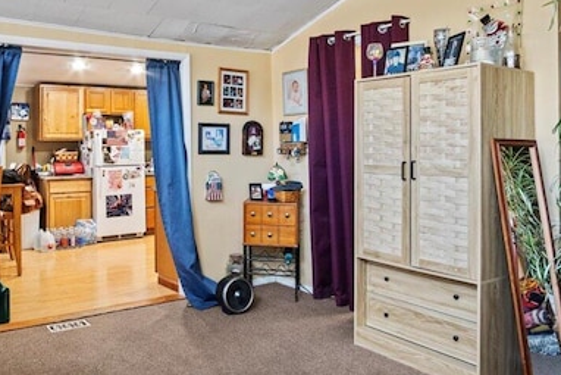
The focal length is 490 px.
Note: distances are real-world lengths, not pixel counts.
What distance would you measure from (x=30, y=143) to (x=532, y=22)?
601cm

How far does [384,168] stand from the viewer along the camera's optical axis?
10.2ft

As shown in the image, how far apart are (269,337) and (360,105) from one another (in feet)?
5.28

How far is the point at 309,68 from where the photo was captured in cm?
397

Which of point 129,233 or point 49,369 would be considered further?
point 129,233

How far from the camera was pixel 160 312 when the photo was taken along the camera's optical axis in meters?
3.74

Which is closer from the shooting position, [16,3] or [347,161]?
[16,3]

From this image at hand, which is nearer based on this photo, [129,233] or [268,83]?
[268,83]

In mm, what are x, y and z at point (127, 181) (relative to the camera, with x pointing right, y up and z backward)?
(-2038, 75, -6349)

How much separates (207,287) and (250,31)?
2.12 m

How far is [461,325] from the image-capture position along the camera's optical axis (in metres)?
2.85

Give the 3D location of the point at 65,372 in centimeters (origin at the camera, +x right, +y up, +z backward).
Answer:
(-120, -103, -269)

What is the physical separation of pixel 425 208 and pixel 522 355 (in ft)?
2.69

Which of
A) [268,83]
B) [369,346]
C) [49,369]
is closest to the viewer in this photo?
[49,369]

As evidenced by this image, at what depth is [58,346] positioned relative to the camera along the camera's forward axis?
303 cm

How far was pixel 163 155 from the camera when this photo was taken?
13.1ft

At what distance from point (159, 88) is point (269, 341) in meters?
2.12

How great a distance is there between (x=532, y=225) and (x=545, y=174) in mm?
293

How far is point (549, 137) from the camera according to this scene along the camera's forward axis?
2.93 metres

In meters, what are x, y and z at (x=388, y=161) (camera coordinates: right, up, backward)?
(0.63, 0.17, -3.08)

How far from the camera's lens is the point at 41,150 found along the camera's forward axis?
6.51 metres

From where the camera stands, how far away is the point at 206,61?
4.14 metres

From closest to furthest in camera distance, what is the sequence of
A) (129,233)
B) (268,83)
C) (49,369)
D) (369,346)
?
(49,369) < (369,346) < (268,83) < (129,233)
